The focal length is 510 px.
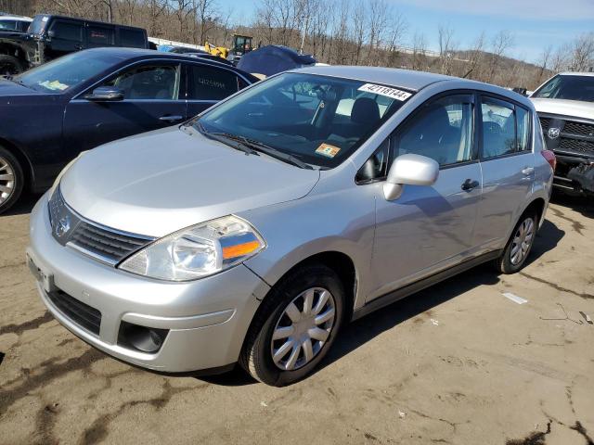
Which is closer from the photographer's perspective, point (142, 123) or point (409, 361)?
point (409, 361)

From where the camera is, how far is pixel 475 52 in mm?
32031

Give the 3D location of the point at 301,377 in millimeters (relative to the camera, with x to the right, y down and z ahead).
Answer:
(24, 887, 2926)

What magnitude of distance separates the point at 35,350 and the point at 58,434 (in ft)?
2.39

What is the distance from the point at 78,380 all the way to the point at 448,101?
2933 millimetres

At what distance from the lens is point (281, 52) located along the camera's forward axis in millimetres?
17641

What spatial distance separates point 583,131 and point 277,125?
6.01m

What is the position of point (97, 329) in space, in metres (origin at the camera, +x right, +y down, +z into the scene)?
(-0.94, 0.51, 2.43)

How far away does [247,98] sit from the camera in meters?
3.97

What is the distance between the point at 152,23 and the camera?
1538 inches

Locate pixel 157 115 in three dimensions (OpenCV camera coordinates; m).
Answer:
(-1.52, -1.17, 5.59)

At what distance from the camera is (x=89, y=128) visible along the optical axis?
5105 mm

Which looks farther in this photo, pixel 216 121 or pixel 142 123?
pixel 142 123

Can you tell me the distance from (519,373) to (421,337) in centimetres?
65

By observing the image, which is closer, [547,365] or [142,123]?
[547,365]

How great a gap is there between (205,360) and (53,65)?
4720 millimetres

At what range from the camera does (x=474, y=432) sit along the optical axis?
275 cm

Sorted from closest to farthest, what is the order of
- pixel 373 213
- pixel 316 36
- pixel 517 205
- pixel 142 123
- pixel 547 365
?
pixel 373 213
pixel 547 365
pixel 517 205
pixel 142 123
pixel 316 36

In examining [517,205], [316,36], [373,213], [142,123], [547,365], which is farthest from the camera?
[316,36]

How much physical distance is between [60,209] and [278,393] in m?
1.56

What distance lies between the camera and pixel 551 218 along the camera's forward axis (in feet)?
24.0

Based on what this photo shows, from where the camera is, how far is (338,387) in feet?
9.58

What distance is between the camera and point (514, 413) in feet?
9.64
